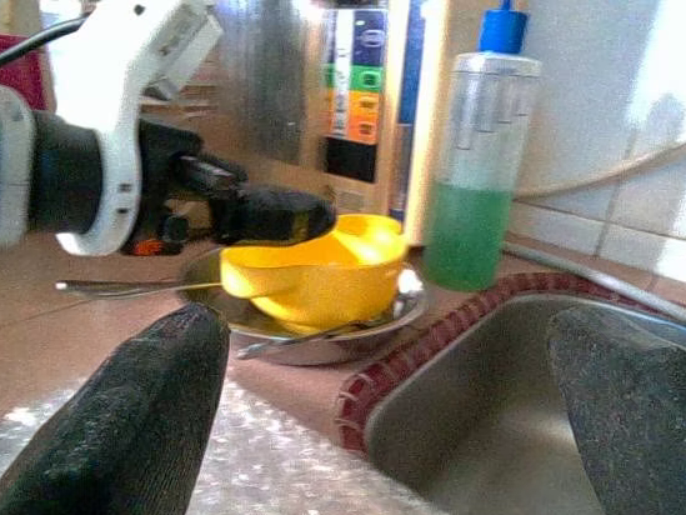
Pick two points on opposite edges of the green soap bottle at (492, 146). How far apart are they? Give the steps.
Real span ≈ 5.8 cm
Endpoints: (443, 138), (521, 152)
Span in the image = √((521 − 443)² + (152 − 138)²) = 79 px
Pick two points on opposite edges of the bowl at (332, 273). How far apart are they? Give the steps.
Real span ≈ 9.9 cm
Endpoints: (247, 298), (406, 252)
Span in the image = √((406 − 247)² + (298 − 252)²) = 166 px
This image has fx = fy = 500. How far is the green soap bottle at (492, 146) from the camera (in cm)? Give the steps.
Distance = focal length × real span / span in the image = 500 × 5.8 / 79 = 36.7 cm
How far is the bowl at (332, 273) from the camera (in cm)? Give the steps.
Distance = focal length × real span / span in the image = 500 × 9.9 / 166 = 29.8 cm
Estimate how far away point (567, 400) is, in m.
0.093
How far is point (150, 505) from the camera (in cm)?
6.7
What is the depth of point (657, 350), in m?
0.074
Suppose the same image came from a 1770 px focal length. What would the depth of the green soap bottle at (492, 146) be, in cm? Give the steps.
Distance = focal length × real span / span in the image = 1770 × 5.8 / 79 = 129.9 cm
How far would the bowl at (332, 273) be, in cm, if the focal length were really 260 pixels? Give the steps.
Distance = focal length × real span / span in the image = 260 × 9.9 / 166 = 15.5 cm
